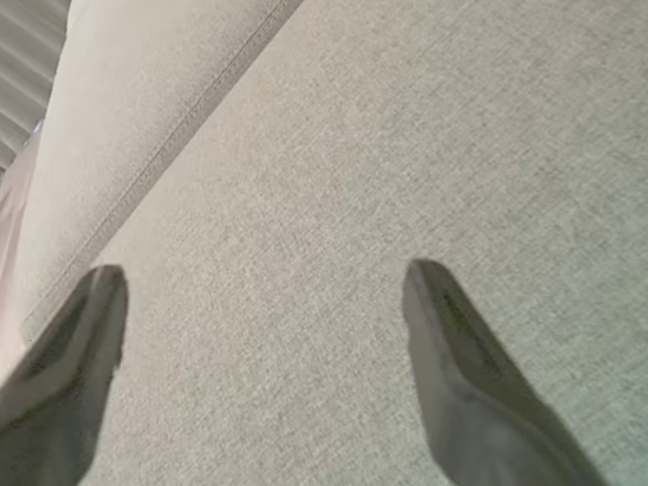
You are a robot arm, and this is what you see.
Operator: the point at (x=466, y=249) further than 400 mm from cam
Robot: no
Operator: the point at (x=188, y=168) further than 310 mm from cam
Robot: yes
Operator: the point at (x=532, y=31) further than 100 mm from cam
Robot: yes
Operator: the point at (x=301, y=104) further than 200 mm from cam
Robot: yes
Operator: the point at (x=623, y=424) further than 63 mm from cam
Robot: yes
Operator: the point at (x=483, y=457) further than 40 mm from cam
Robot: yes
Operator: In this picture, how far from the camera is the point at (x=501, y=304)?
Robot: 176 mm
